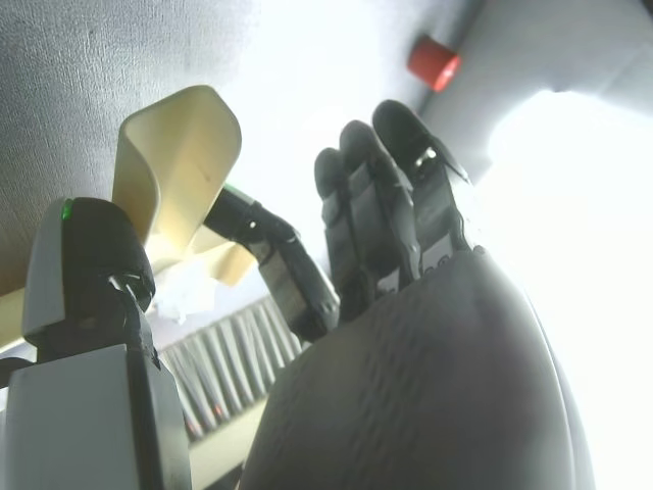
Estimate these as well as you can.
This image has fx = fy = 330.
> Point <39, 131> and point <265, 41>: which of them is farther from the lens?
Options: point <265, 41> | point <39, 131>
point <265, 41>
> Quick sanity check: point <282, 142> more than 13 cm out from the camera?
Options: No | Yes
Yes
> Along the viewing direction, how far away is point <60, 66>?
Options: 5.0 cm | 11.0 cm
11.0 cm
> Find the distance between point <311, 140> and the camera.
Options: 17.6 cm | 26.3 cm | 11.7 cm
26.3 cm
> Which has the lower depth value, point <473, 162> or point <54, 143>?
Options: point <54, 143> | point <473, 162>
point <54, 143>
